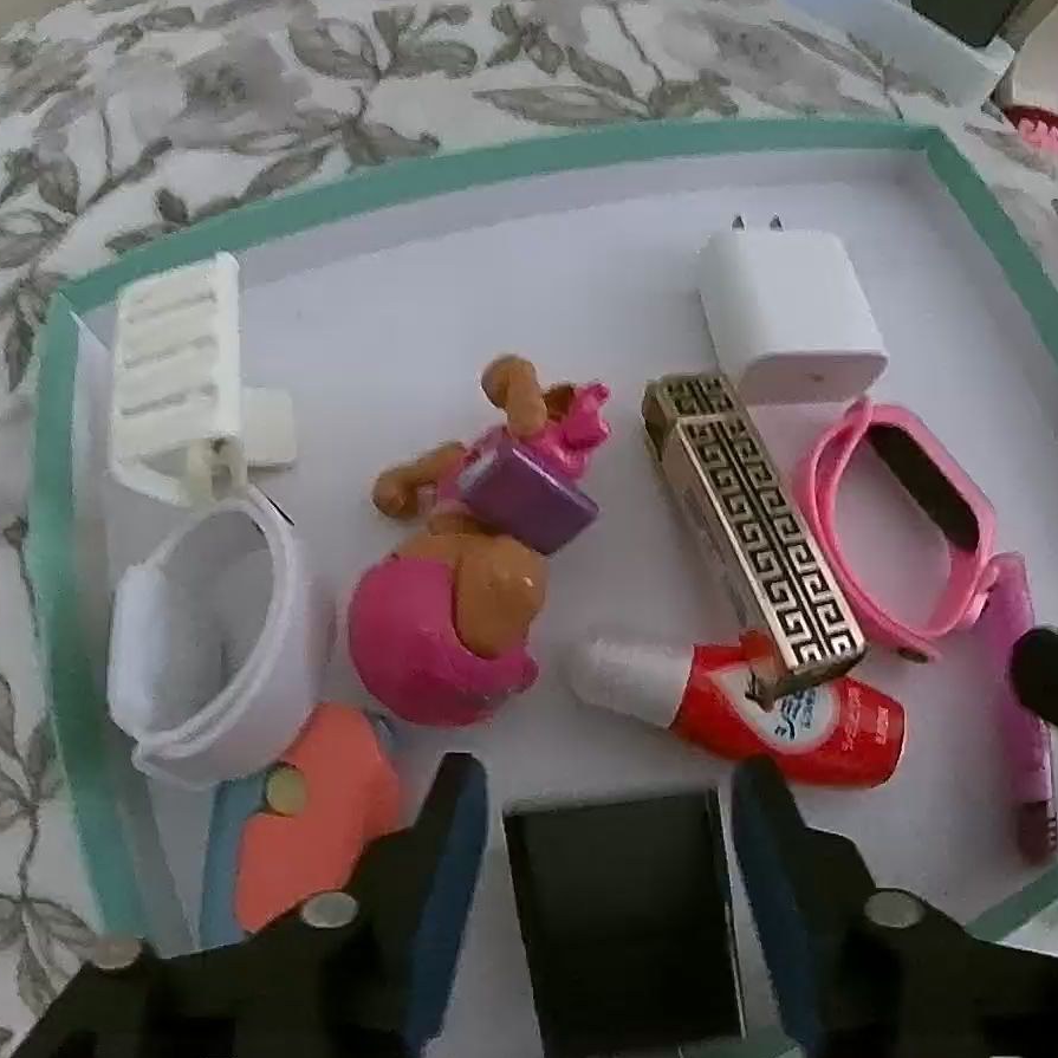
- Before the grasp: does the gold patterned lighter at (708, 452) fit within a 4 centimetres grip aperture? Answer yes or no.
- Yes.
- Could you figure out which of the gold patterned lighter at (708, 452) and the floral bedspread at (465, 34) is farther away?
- The floral bedspread.
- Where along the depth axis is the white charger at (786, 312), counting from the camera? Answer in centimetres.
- 17 centimetres.
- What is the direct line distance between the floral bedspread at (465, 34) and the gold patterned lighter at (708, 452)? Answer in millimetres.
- 218 millimetres.
